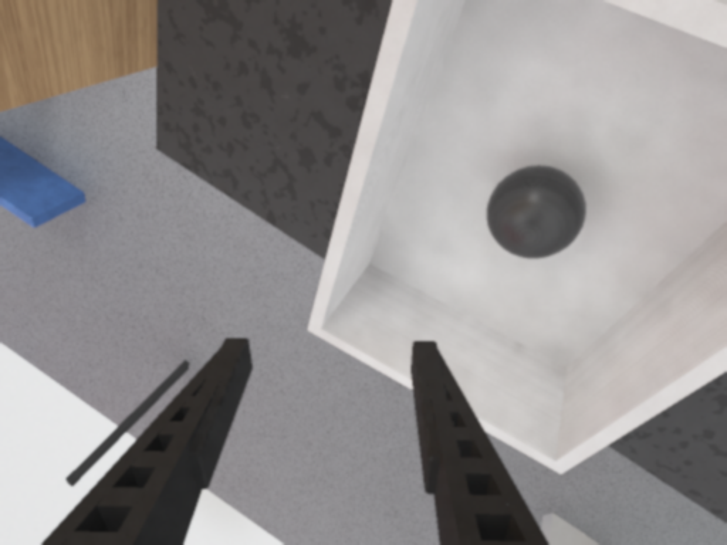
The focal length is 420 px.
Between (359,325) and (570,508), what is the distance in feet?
6.152

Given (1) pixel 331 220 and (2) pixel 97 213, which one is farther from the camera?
(2) pixel 97 213

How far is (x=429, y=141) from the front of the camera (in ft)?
0.724

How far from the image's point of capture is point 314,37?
218mm

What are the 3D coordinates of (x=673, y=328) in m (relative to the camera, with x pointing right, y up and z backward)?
(0.132, -0.024, -0.181)

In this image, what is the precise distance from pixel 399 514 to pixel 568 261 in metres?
2.552

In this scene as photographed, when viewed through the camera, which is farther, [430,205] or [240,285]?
[240,285]

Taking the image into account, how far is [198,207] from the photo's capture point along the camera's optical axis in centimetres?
159.4

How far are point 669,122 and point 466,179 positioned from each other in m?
0.088

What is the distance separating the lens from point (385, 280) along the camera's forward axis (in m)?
0.281

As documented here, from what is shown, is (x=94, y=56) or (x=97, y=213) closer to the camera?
(x=94, y=56)

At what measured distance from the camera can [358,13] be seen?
203 mm

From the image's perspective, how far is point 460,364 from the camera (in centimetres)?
24.8

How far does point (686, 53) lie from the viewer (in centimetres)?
15.8

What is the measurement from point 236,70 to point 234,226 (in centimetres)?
137.4

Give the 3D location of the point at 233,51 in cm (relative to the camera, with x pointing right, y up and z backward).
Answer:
(-7.5, 12.7, -24.3)

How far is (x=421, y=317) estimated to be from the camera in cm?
26.6
